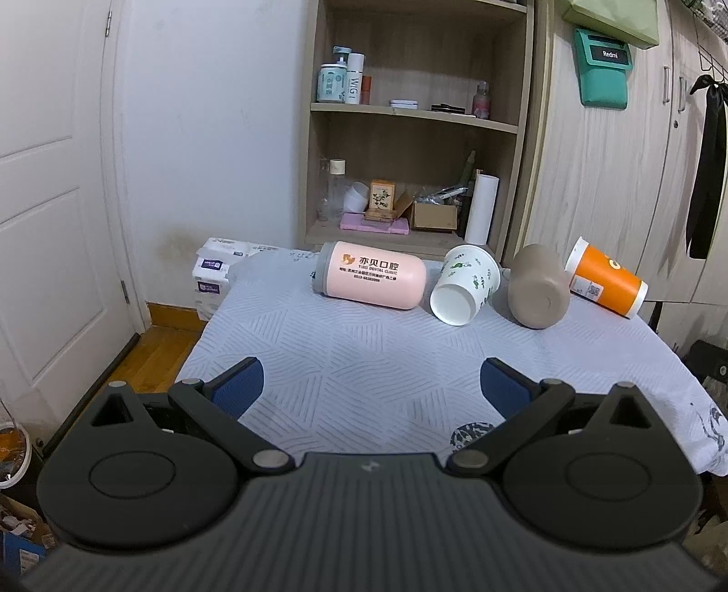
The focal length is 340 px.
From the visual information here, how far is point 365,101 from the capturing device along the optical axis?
0.724 meters

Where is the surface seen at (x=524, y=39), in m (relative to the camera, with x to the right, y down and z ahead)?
(0.349, -0.538, 0.554)

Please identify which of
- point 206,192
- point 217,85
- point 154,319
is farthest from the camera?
point 154,319

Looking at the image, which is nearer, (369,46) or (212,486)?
(212,486)

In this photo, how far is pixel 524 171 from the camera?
0.683 metres

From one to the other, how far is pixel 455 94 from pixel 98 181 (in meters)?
1.279

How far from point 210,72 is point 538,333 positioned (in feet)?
3.983

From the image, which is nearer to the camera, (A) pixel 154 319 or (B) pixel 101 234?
(B) pixel 101 234

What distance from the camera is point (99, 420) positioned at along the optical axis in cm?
6.4

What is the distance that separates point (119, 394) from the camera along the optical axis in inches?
2.95

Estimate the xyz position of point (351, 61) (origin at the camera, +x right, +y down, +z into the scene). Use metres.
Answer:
(-0.039, -0.496, 0.654)

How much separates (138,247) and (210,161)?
0.538 meters

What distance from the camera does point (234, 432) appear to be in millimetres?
68

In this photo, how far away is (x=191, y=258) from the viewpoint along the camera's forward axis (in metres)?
1.247

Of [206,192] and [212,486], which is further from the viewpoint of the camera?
[206,192]

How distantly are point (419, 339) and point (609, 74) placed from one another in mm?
690

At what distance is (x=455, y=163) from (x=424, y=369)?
2.706 ft

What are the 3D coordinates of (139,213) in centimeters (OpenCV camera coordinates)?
(-94.6, -27.8, 115.2)

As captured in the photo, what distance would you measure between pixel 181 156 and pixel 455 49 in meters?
1.000

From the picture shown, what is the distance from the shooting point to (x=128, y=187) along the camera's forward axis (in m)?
1.099

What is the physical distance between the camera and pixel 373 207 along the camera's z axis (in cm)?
93.9

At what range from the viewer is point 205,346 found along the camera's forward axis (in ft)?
0.941

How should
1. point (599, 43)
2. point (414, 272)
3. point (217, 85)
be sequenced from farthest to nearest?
point (217, 85) > point (599, 43) > point (414, 272)
